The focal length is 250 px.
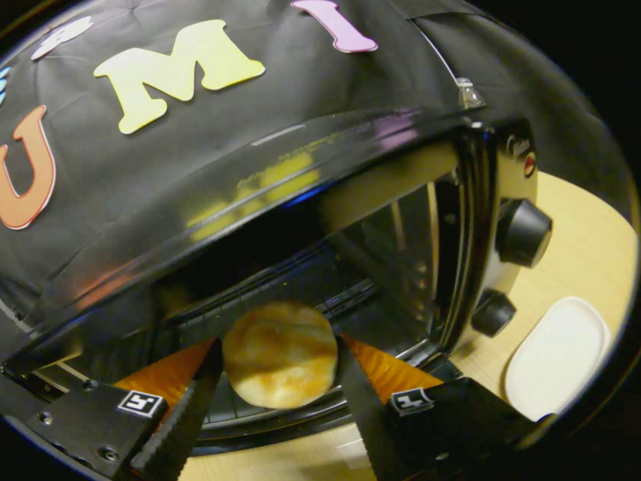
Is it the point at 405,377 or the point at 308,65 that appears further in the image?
the point at 308,65

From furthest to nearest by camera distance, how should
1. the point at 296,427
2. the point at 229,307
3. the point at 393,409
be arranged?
the point at 229,307 > the point at 296,427 > the point at 393,409

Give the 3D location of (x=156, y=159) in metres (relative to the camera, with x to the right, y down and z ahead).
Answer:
(-0.324, -0.194, 0.386)

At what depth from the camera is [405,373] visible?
88 mm

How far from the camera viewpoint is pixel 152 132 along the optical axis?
0.36m

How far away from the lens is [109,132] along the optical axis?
31.2 cm

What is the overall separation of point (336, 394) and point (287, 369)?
7.3 cm

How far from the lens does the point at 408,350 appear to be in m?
0.16

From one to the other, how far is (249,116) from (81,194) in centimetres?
42.6

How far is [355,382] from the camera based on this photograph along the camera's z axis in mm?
92

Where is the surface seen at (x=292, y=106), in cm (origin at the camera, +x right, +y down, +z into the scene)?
(-4.9, -34.7, 47.3)

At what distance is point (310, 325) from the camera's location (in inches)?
4.48

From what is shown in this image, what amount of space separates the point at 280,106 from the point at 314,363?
0.55 metres

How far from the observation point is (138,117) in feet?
1.10

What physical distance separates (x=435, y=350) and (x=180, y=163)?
0.53m

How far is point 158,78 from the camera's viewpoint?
0.32 meters

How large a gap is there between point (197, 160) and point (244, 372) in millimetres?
471

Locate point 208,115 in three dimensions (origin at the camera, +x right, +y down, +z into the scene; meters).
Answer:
(-0.218, -0.303, 0.406)

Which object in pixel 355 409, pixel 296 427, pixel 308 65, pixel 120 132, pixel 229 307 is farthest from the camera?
pixel 308 65

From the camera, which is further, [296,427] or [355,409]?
[296,427]

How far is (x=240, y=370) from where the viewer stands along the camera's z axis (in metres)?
0.10

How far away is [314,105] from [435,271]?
532 mm
